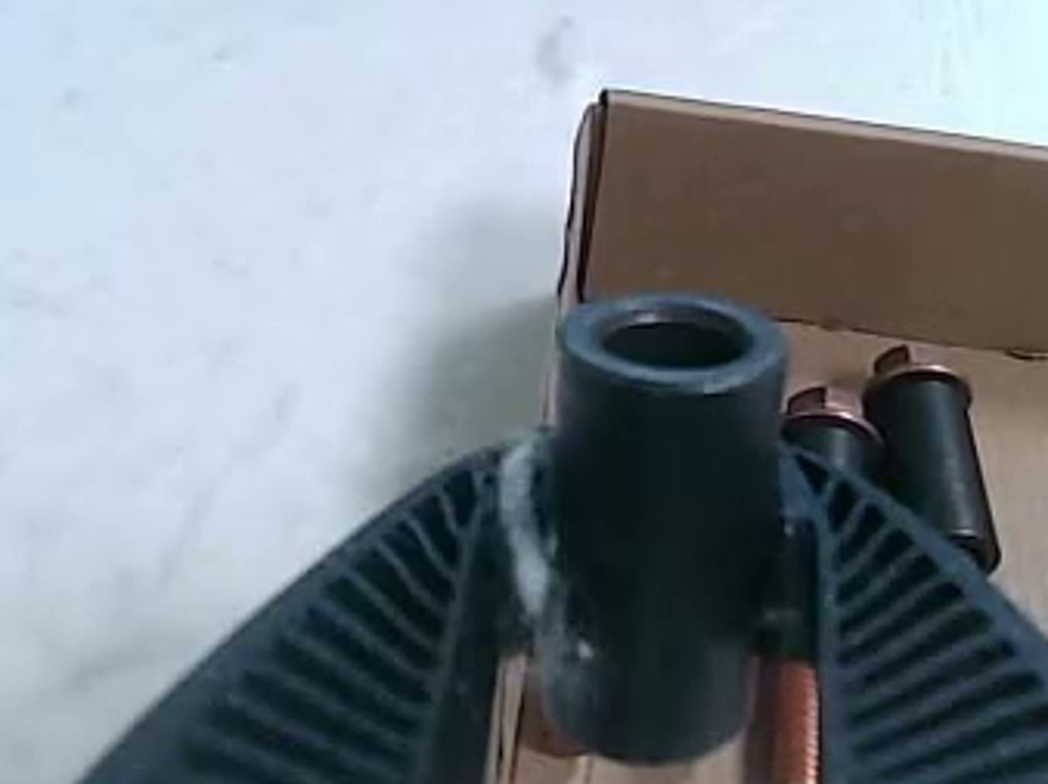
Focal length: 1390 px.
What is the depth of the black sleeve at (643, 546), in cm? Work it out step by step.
Actual size ~ 4.1 cm
Edge pixels: (643, 295), (643, 763)
Size in the image = 763 - 295 = 468 px
Distance from the camera = focal length * actual size / size in the image = 1390 * 4.1 / 468 = 12.2 cm
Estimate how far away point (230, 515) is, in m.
0.24
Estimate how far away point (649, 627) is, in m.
0.12
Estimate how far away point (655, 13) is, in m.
0.38
